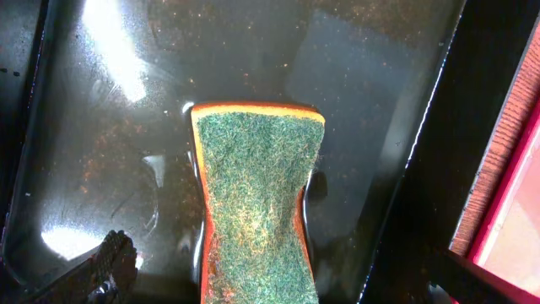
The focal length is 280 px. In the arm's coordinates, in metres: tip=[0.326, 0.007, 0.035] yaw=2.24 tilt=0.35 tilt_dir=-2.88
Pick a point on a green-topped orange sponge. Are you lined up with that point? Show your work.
Green-topped orange sponge: pixel (257, 194)
Spot straight below the gripper: (261, 223)
Error right in the image ~ -0.001 m
Error up in the image ~ 0.013 m
Image right, in the arm's axes = (cos(yaw), sin(yaw)) = (cos(2.24), sin(2.24)) = (-0.620, 0.784)
Image up, in the arm's axes = (-sin(yaw), cos(yaw)) = (-0.784, -0.620)
Move = error right * image right + error up * image up = -0.001 * (-0.620, 0.784) + 0.013 * (-0.784, -0.620) = (-0.010, -0.009) m
New position = tip + move = (0.326, 0.007) + (-0.010, -0.009) = (0.316, -0.002) m
Length of the move = sqrt((-0.010)**2 + (-0.009)**2) = 0.013 m
Lined up (within 0.02 m)? 0.013 < 0.02, so yes
